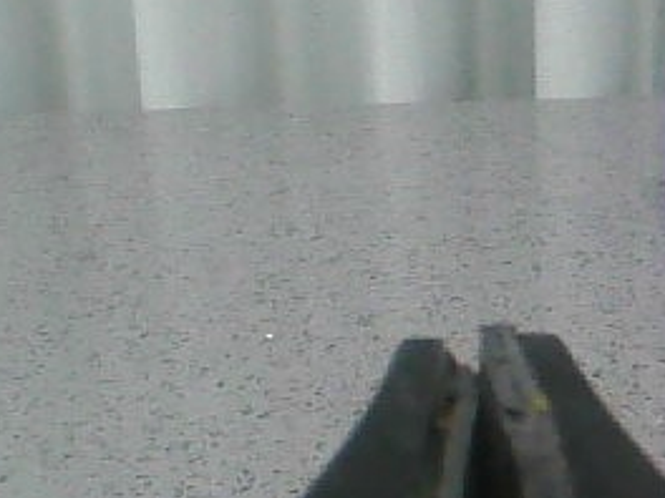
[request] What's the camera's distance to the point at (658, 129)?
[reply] That's 62.3 centimetres.
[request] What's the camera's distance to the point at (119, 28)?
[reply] That's 73.9 centimetres.
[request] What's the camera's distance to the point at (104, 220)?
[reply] That's 55.2 centimetres.
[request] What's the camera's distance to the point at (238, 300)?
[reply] That's 45.3 centimetres.
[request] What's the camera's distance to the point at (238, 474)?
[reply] That's 34.2 centimetres.
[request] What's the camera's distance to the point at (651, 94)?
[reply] That's 71.1 centimetres.
